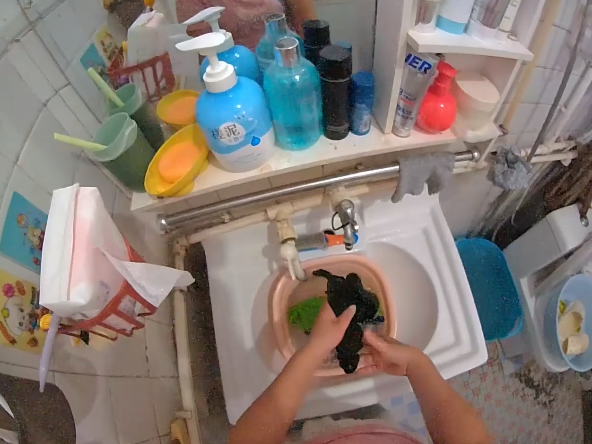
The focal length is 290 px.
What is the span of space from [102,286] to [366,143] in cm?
36.9

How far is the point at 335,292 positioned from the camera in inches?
20.06

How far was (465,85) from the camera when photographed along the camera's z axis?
350mm

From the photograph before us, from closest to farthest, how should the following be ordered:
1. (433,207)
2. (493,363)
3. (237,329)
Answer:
(237,329) → (433,207) → (493,363)

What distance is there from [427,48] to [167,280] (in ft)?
1.139

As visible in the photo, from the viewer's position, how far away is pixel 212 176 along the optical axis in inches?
16.04

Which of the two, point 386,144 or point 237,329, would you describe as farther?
point 237,329

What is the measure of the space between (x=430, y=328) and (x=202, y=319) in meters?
0.517

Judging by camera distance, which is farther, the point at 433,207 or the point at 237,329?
the point at 433,207

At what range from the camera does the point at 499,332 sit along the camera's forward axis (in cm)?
106.8

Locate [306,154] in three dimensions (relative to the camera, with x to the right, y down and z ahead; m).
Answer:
(0.014, -0.094, 0.399)

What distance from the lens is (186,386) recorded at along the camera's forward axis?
458 mm

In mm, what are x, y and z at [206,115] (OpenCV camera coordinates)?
(-104, -125, 314)

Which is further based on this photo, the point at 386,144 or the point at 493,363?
the point at 493,363

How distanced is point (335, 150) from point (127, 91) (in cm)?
32.3

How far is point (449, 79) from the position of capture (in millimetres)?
330

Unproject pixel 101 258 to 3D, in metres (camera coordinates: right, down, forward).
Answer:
(-0.155, 0.027, 0.194)

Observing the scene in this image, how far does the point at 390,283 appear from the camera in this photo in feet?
2.133

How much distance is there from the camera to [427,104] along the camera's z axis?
0.360m

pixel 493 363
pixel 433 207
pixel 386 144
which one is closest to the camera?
pixel 386 144

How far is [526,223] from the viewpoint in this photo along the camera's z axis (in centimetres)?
89.7

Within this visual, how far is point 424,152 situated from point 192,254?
1.690 feet

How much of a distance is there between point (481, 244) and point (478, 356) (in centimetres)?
67.1
